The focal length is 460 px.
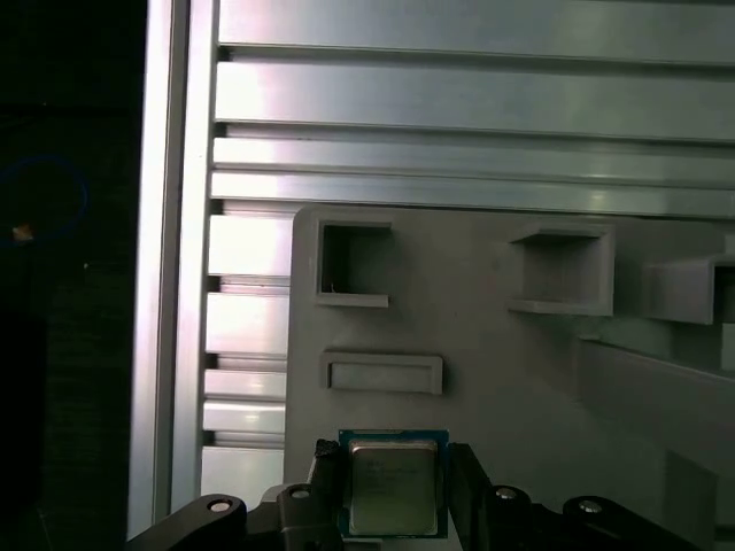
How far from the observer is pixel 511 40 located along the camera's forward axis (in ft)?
0.76

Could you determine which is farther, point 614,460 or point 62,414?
point 62,414

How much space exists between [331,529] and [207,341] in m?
0.16

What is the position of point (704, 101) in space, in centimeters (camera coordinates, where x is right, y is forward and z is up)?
(17.5, 23.3, 9.3)

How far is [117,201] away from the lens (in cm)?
108.5

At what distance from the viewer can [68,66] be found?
1.08 metres

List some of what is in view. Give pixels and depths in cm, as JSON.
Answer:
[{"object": "cpu", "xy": [393, 488], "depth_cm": 14.7}]

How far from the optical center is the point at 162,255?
0.23 meters

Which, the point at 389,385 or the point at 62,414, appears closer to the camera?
the point at 389,385

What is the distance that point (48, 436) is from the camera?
107.6cm

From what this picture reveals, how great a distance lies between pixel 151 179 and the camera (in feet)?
0.76

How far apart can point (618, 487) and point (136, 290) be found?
0.869ft

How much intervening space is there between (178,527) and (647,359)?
164mm

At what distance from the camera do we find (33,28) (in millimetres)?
1084

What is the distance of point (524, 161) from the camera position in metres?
0.23

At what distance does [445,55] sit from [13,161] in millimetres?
1245

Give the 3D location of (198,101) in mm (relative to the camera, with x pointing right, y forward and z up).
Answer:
(-88, 233, 93)
